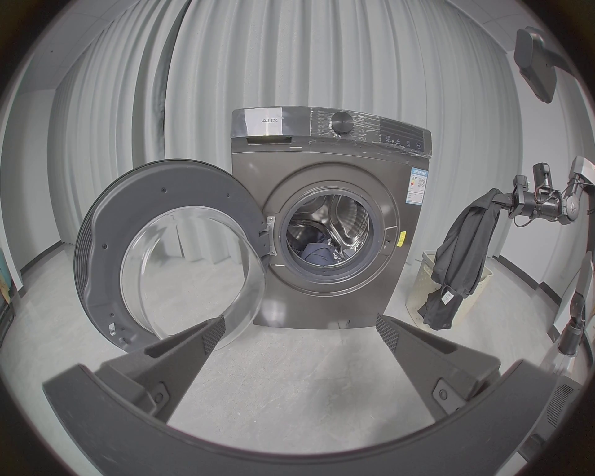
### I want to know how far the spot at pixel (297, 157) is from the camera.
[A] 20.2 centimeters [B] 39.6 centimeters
B

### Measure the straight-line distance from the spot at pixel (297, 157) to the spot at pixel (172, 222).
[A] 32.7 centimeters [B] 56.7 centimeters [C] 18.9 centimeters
A

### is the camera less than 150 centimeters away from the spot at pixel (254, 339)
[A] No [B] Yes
B

